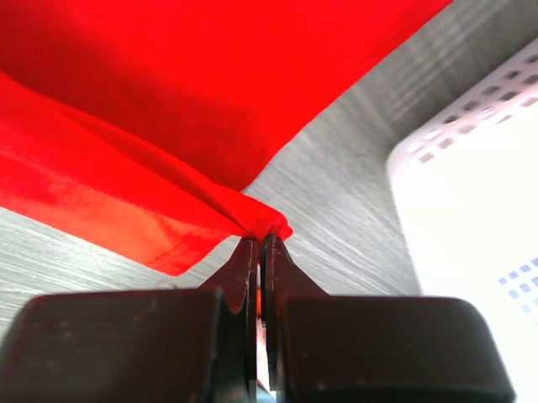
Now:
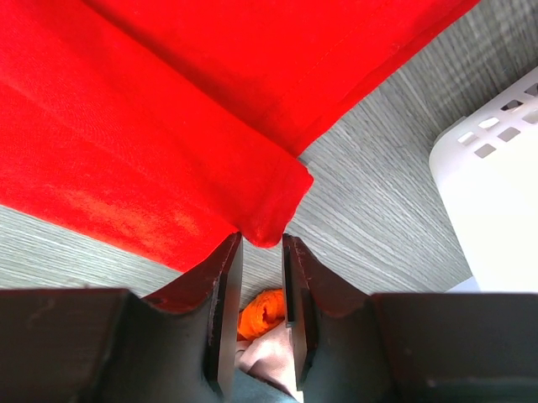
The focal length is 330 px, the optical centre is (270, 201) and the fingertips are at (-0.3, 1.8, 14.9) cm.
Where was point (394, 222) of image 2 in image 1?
[362, 226]
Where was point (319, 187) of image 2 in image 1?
[289, 191]
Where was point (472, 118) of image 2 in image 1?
[420, 131]
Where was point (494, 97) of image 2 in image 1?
[439, 112]
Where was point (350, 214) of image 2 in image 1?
[320, 217]
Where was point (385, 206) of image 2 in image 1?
[352, 210]
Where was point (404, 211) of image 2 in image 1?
[371, 216]
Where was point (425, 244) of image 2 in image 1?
[394, 249]
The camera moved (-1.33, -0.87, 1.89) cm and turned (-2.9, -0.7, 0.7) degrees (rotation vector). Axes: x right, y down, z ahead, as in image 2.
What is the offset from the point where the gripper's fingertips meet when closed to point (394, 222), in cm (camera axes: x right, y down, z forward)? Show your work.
Same point in image 1: (362, 226)
Lens distortion: small
Without the rotation = (362, 226) rotated by (2.9, 0.7, -0.7) degrees = (366, 208)
Disparity in x = 366 - 394 = -28 px
Pixels from centre = 366 - 270 = 96 px
Depth = (focal length * move right - pixels from centre * move ahead) / disparity = (330 * (-1.33) - 96 * 1.89) / (-28) = (-438.9 - 181.44) / (-28) = -620.34 / (-28) = 22.2 cm
Right of the camera = (x - centre x) * depth / focal length = (394 - 270) * 22.2 / 330 = 8.3 cm
Down from the camera = (y - centre y) * depth / focal length = (222 - 201) * 22.2 / 330 = 1.4 cm
From the fingertips = (right, down, depth) - fingertips = (8.3, 1.4, 22.2) - (-0.3, 1.8, 14.9) = (8.6, -0.4, 7.3) cm
Between the fingers? no
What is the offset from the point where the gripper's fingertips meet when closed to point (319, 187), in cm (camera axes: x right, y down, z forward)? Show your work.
Same point in image 1: (289, 191)
Lens distortion: small
Without the rotation = (289, 191) rotated by (2.9, 0.7, -0.7) degrees = (293, 174)
Disparity in x = 293 - 319 = -26 px
Pixels from centre = 293 - 270 = 23 px
Depth = (focal length * move right - pixels from centre * move ahead) / disparity = (330 * (-1.33) - 23 * 1.89) / (-26) = (-438.9 - 43.47) / (-26) = -482.37 / (-26) = 18.6 cm
Right of the camera = (x - centre x) * depth / focal length = (319 - 270) * 18.6 / 330 = 2.8 cm
Down from the camera = (y - centre y) * depth / focal length = (187 - 201) * 18.6 / 330 = -0.8 cm
From the fingertips = (right, down, depth) - fingertips = (2.8, -0.8, 18.6) - (-0.3, 1.8, 14.9) = (3.1, -2.6, 3.7) cm
Between the fingers? no
